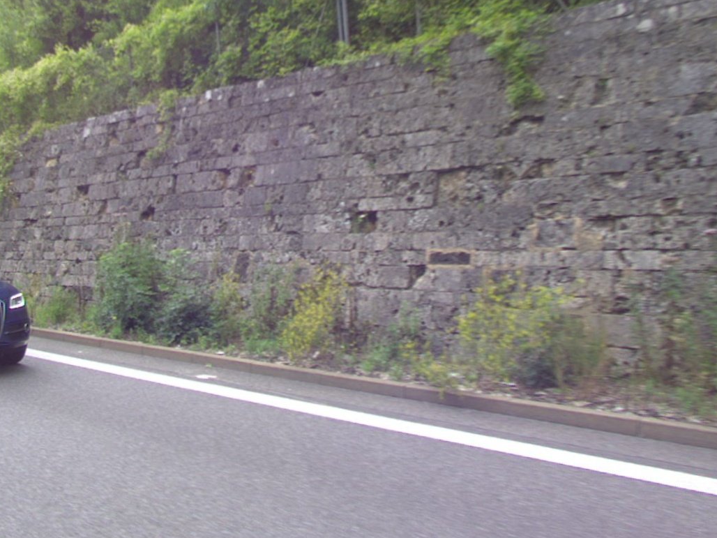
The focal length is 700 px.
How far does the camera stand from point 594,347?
646 centimetres

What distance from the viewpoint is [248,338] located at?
29.7 ft

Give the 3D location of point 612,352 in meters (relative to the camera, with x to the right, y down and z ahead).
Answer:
(2.08, 0.67, 6.18)

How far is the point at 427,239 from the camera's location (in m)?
7.98

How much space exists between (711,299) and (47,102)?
50.8 ft

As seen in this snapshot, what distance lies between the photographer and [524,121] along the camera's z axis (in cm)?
771

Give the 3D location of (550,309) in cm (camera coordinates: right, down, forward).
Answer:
(180, 37, 701)

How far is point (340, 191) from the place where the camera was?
29.0 feet

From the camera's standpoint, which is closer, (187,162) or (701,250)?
(701,250)

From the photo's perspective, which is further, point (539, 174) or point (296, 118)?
point (296, 118)

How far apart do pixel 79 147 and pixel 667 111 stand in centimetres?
1018

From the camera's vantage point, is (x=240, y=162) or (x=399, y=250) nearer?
(x=399, y=250)

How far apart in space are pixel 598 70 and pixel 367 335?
3.62 m

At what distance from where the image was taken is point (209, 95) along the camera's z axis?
35.4ft

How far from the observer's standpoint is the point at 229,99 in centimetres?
1049

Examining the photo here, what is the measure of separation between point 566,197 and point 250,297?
4.12 meters

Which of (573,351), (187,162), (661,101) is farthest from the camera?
(187,162)

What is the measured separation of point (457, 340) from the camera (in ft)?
24.7

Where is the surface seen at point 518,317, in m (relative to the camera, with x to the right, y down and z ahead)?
(1.55, 0.45, 7.22)

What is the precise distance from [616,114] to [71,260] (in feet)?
30.5

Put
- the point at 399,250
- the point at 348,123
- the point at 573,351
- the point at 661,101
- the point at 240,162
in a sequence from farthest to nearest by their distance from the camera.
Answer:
1. the point at 240,162
2. the point at 348,123
3. the point at 399,250
4. the point at 661,101
5. the point at 573,351

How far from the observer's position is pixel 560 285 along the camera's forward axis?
712 cm

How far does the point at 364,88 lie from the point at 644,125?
340 cm
